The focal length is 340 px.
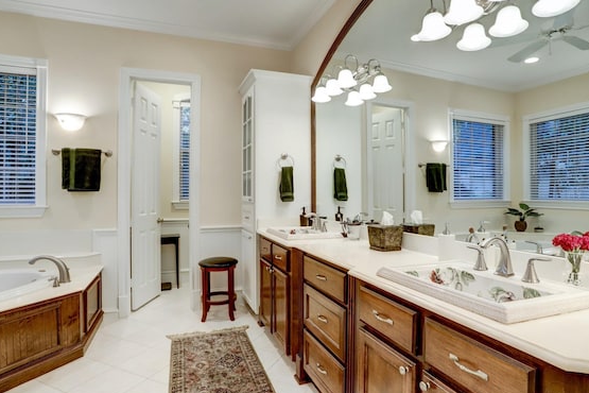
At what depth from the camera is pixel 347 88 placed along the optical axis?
259 centimetres

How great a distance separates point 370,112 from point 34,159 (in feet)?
10.0

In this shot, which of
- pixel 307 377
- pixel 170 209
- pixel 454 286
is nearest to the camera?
pixel 454 286

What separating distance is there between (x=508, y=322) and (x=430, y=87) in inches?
53.6

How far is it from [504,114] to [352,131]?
1.23m

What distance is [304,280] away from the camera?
214 cm

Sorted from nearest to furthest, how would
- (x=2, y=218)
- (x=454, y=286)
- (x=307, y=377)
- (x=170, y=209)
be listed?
(x=454, y=286) < (x=307, y=377) < (x=2, y=218) < (x=170, y=209)

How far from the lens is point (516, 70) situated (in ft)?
4.71

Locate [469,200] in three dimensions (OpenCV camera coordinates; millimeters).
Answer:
(889, 18, 1724)

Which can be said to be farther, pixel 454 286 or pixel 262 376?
pixel 262 376

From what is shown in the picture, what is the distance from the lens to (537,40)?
1336 millimetres

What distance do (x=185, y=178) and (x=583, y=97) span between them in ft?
14.4

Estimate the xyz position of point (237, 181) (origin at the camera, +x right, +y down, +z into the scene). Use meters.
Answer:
(-0.63, -0.17, 3.75)

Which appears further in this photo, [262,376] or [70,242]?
[70,242]

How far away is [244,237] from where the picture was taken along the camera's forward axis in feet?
11.7

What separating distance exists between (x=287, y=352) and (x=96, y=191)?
7.69 ft

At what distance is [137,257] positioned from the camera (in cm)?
359

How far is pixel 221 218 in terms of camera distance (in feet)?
12.1

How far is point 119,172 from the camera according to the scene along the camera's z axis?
336 cm

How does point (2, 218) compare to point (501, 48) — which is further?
point (2, 218)

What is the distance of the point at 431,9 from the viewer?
1.77 m

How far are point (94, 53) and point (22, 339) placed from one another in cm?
253

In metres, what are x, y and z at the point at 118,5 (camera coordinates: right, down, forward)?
(-1.60, -1.73, 3.11)
